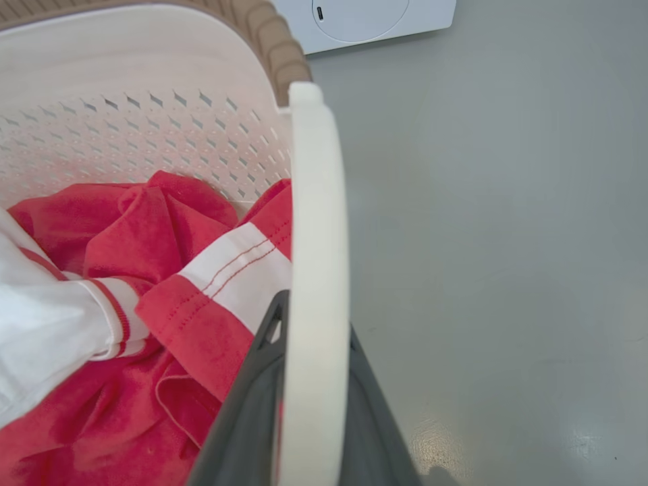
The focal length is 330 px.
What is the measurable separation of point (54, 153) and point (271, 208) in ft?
0.496

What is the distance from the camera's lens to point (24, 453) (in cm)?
11.8

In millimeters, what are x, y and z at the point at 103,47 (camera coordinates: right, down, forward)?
(-94, -84, 133)

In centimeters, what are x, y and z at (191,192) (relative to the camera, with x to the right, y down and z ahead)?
(-7.6, -2.9, 18.5)

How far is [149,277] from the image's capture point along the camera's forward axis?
147 mm

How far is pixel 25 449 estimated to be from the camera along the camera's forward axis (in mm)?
118

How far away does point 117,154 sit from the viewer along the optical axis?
0.604 feet

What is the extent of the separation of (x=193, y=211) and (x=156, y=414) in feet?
0.320

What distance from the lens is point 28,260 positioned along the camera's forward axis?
0.452 ft

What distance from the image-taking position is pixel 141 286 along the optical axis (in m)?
0.140

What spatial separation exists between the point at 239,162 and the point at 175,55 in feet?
0.192

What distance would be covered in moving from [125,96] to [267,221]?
0.103m

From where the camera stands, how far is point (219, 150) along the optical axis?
17.5 cm

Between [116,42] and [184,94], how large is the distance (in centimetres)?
3.3

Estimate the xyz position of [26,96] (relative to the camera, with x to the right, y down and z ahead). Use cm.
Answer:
(-14.8, -7.3, 15.0)

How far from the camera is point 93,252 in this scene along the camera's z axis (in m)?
0.142

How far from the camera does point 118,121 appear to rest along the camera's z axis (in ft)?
0.549
